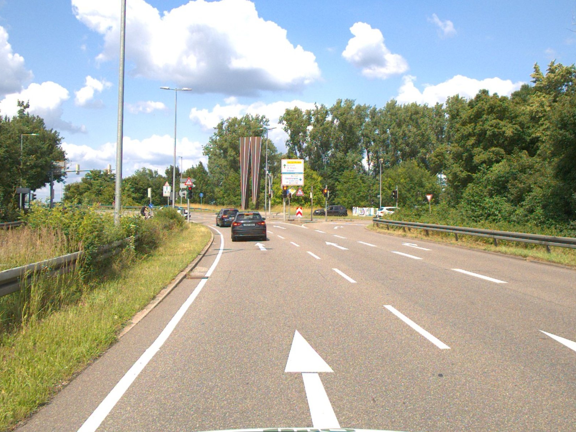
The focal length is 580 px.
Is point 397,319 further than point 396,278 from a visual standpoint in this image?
No

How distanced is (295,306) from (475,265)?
8.94m

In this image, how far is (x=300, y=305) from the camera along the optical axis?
9528mm

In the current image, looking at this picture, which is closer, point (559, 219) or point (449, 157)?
point (559, 219)

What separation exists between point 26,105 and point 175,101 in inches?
1100

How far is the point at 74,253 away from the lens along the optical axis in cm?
949

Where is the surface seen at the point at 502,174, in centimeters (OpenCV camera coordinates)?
(1119, -208, 3054)

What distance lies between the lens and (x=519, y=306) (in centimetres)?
946

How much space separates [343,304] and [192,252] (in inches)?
365

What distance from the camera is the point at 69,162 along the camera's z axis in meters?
74.8

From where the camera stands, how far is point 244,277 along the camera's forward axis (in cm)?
1331

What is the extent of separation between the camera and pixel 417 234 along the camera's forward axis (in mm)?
31108

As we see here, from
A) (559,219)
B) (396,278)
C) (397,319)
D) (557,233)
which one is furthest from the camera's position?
(559,219)

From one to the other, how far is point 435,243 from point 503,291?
15782 millimetres

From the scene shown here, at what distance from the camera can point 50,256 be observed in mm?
8099

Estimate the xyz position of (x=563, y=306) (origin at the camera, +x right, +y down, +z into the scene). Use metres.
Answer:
(4.52, 1.42, 9.62)

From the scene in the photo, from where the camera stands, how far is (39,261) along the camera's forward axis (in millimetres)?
7618

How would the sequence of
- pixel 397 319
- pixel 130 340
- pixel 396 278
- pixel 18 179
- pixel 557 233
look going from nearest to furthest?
pixel 130 340 < pixel 397 319 < pixel 396 278 < pixel 557 233 < pixel 18 179

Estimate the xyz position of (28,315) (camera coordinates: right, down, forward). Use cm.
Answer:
(-315, 115, 702)

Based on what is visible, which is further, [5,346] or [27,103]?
[27,103]

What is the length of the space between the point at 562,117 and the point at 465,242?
20.1ft

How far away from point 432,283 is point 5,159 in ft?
138

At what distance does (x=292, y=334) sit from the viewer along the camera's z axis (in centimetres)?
720
